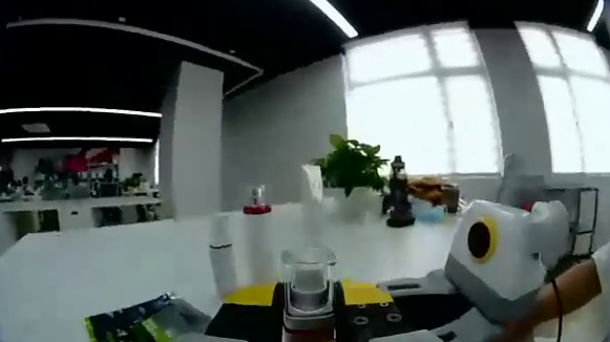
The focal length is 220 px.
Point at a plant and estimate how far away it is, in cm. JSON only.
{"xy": [351, 167], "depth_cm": 92.1}
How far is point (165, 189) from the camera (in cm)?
243.2
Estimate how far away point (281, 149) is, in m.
3.030
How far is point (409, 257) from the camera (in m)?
0.412
